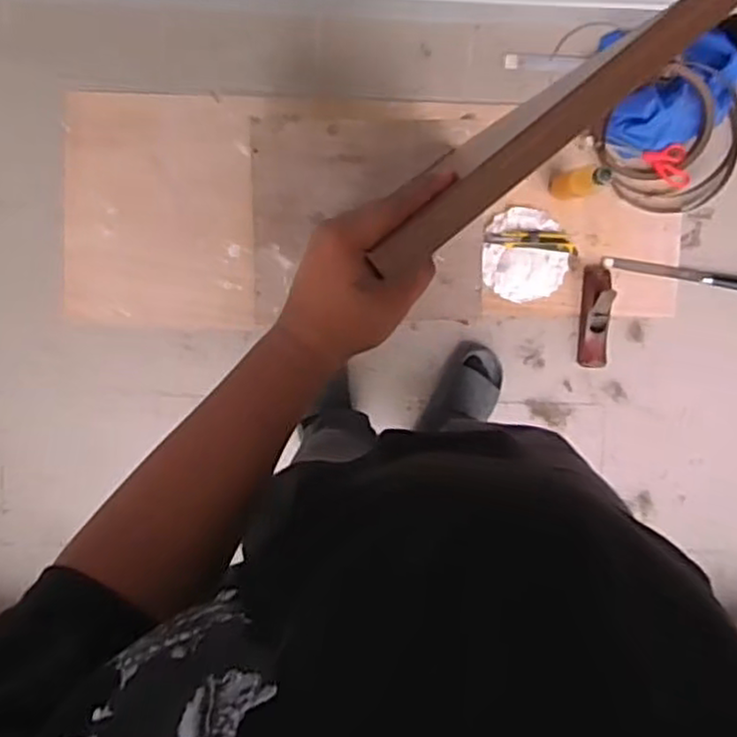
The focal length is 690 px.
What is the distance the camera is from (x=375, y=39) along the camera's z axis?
122.8cm

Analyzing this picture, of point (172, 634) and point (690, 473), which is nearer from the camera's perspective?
point (172, 634)

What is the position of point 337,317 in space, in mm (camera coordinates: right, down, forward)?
(-20, -32, 423)

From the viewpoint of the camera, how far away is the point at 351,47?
1235 mm

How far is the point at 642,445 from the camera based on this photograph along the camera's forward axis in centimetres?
141.9

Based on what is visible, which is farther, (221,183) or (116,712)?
(221,183)

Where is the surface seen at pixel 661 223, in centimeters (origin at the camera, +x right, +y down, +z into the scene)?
(55.0, -27.8, 133.0)

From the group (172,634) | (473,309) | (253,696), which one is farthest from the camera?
(473,309)

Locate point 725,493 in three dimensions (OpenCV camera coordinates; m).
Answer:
(0.688, 0.236, 1.438)

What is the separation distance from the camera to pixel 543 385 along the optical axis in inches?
54.41

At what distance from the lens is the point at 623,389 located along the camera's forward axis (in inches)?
54.65

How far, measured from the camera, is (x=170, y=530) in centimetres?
42.0

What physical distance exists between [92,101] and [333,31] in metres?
0.455

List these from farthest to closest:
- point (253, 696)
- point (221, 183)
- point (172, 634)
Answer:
point (221, 183) → point (172, 634) → point (253, 696)

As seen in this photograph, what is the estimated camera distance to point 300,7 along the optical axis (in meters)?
1.168

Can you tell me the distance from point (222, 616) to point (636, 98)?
1.234m

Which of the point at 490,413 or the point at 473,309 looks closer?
the point at 473,309

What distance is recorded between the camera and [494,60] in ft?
4.272

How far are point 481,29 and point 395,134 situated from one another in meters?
0.394

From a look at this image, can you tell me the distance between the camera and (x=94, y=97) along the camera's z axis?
3.692 ft

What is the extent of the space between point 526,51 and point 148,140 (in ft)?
2.384

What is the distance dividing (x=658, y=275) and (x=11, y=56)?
1267 millimetres

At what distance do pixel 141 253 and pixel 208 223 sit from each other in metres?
0.137
